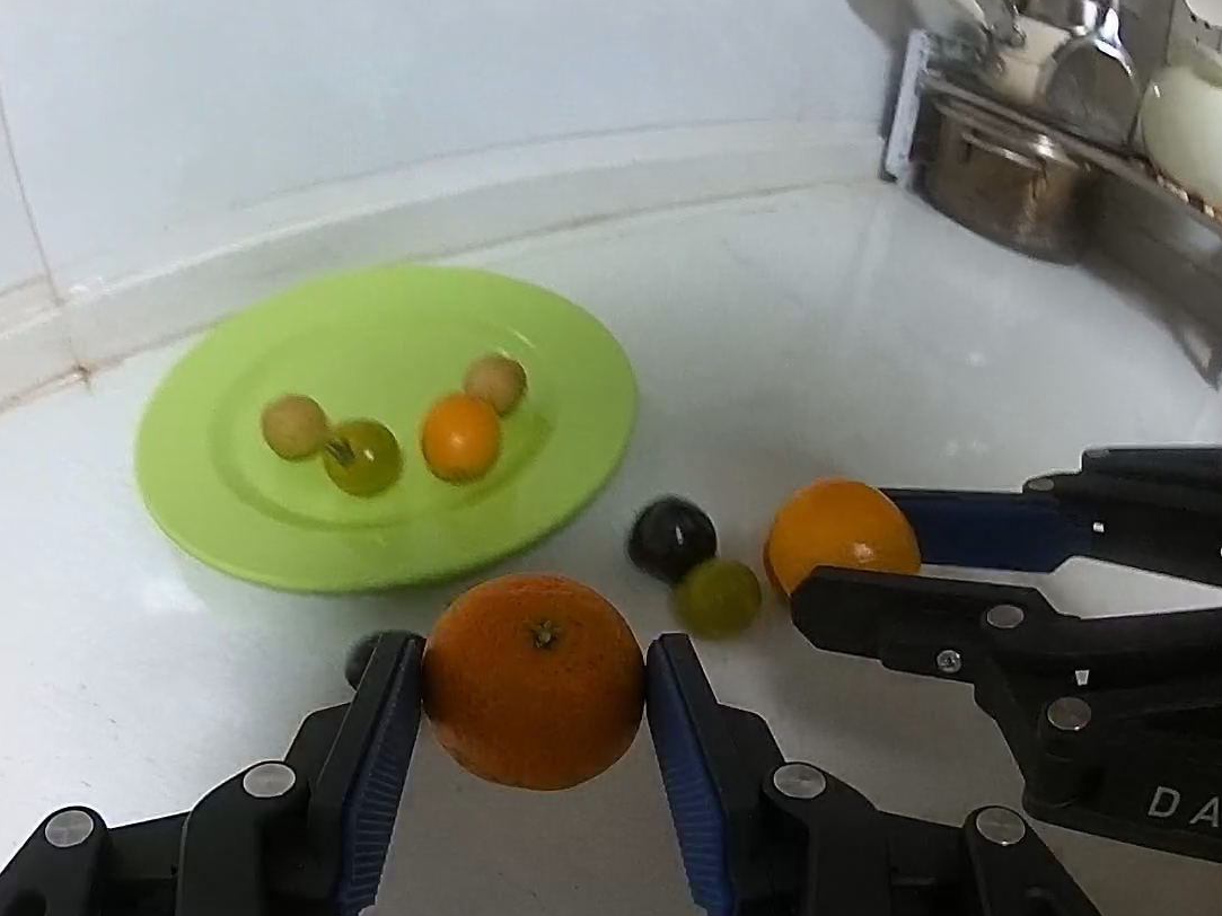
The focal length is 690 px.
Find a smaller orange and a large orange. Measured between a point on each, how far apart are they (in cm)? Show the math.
Smaller orange: pixel (462, 429), depth ≈ 24.9 cm
Large orange: pixel (530, 668), depth ≈ 10.9 cm
Gap in the image plane ≈ 5.4 cm
Depth gap = 24.9 − 10.9 = 14.0 cm
Straight-line distance = √(gap in the image plane² + depth gap²) = √(5.4² + 14.0²) = 15.0 cm
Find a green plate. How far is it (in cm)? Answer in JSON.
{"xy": [374, 342], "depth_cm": 33.2}
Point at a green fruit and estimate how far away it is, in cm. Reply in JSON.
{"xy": [719, 597], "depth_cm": 20.2}
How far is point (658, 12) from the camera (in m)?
0.39
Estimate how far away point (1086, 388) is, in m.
0.34
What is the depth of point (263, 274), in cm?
36.0
